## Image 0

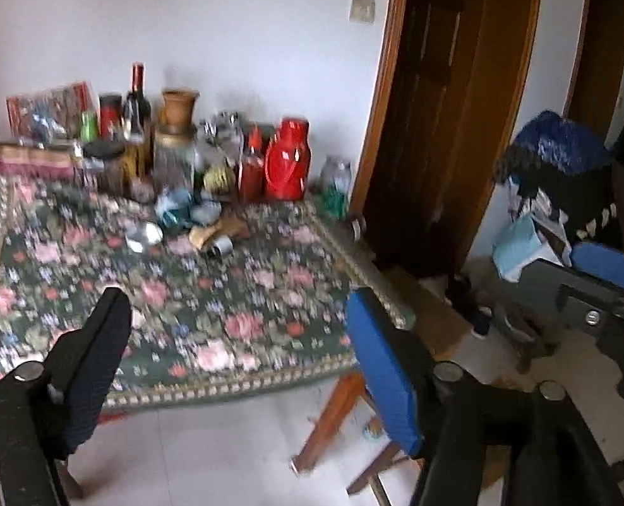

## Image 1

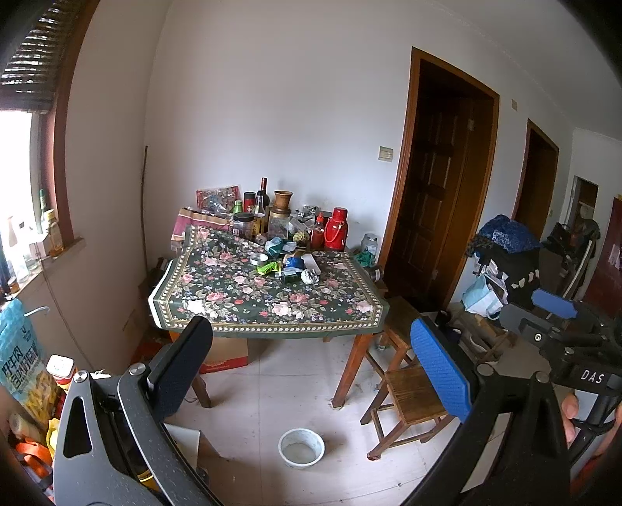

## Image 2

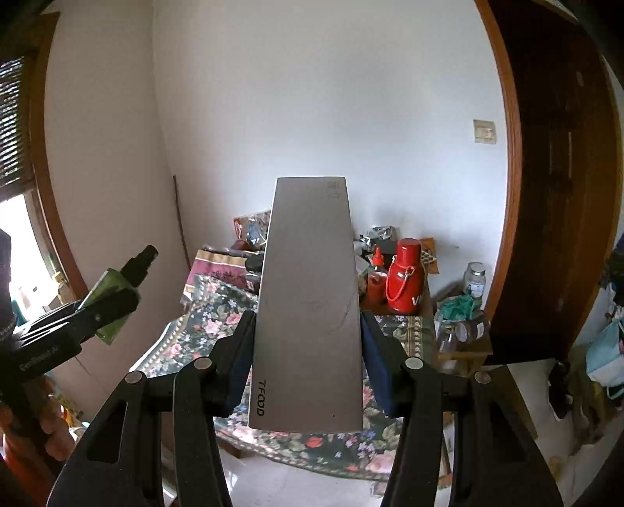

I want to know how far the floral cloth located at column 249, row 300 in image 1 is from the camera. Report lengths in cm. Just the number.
69.1
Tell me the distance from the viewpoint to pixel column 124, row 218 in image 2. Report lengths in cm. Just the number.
83.1
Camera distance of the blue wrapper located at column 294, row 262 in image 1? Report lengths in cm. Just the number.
82.6
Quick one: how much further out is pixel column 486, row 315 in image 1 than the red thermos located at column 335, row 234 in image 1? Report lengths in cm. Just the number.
22.7
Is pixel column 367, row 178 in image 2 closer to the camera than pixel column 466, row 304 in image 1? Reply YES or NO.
YES
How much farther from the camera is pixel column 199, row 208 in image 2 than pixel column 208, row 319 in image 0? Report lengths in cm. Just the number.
54.8
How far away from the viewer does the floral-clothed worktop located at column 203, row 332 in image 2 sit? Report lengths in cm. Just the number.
65.1
